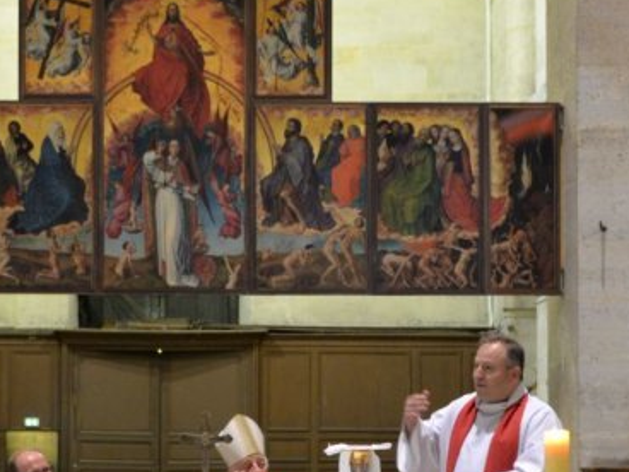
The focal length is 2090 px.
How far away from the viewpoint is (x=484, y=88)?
62.3 ft

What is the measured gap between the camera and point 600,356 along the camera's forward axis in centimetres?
1381

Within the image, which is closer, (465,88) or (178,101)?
(178,101)

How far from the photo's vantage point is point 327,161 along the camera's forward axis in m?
14.4

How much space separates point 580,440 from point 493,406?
175 inches

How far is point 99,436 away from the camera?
1771 cm

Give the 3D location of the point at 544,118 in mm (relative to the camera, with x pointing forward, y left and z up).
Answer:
(14353, -1554, 789)

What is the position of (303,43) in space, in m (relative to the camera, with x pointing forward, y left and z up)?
(14.42, 0.08, 1.31)

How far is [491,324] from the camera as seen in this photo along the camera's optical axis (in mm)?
18125

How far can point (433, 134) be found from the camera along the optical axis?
14428 millimetres

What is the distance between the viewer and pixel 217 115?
14340 mm

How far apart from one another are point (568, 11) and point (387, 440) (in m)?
5.02

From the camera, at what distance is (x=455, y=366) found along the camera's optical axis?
58.7 feet

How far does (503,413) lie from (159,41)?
566cm

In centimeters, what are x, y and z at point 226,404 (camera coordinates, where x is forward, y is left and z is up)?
(1787, 75, -144)

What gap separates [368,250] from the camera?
565 inches

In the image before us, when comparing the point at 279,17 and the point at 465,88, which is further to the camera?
the point at 465,88

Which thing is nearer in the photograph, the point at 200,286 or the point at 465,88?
the point at 200,286

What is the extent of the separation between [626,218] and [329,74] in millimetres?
2228

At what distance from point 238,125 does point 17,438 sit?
451 cm

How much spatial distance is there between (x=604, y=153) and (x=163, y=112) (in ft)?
9.77
